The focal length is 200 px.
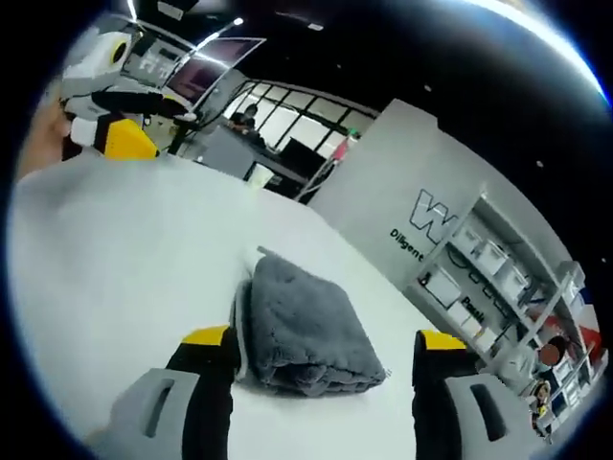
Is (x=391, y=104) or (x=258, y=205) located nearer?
(x=258, y=205)

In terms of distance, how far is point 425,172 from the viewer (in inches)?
89.65

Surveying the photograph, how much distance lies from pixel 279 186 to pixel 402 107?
2171 millimetres

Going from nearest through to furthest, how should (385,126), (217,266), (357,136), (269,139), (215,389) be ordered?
(215,389), (217,266), (385,126), (357,136), (269,139)

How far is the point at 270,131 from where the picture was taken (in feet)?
14.064

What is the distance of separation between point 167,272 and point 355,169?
277.9 centimetres

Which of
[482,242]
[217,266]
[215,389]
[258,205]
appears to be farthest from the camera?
[482,242]

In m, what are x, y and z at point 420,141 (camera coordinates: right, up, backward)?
(1.421, 1.341, -2.286)

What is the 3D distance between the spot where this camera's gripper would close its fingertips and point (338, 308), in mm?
126

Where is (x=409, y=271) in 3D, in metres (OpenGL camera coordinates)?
(1.140, -0.401, -2.309)

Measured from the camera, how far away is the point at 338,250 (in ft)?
2.388

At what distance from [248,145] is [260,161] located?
271 mm

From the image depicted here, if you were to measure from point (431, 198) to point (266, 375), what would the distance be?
2.642 m

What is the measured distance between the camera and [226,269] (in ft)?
0.863

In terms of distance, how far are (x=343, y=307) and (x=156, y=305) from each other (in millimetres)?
223

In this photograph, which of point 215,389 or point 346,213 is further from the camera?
point 346,213

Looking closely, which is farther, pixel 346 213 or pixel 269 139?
pixel 269 139

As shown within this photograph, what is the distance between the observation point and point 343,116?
3459mm

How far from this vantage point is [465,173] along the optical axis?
6.615 feet

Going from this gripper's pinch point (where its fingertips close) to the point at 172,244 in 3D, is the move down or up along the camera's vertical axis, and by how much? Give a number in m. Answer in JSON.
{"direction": "up", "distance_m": 0.048}

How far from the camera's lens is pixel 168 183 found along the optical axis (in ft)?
1.046

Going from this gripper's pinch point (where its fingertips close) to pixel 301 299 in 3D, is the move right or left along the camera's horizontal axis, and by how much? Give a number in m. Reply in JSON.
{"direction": "left", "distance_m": 0.030}

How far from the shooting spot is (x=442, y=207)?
2159 millimetres

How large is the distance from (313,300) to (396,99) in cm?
333.6

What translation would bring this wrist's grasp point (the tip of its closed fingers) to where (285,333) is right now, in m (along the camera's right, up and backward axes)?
(-0.038, -0.026, -0.034)

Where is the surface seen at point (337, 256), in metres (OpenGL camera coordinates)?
(0.068, -0.057, -0.668)

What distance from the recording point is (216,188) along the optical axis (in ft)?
1.553
